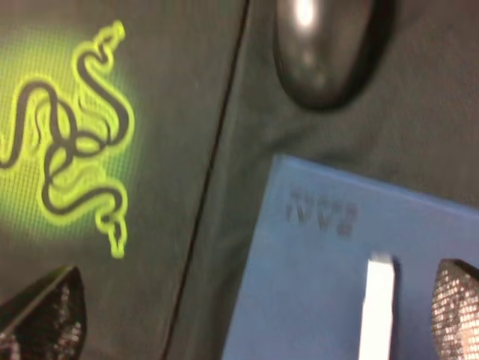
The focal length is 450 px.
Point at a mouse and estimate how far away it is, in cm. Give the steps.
Position in the image: (325, 49)
Edge pixels: (274, 54), (361, 54)
Size in pixels = 361 - 274 = 87 px
Physical size ≈ 5.0 cm
Depth = focal length · physical size / size in pixels = 450 · 5.0 / 87 = 25.9 cm
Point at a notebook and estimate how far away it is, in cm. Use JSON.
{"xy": [314, 300], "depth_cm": 27.9}
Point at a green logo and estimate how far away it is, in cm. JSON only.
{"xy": [75, 134], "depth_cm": 31.9}
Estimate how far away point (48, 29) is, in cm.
31.8
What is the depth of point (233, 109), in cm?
29.9
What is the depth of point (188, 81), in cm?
30.3
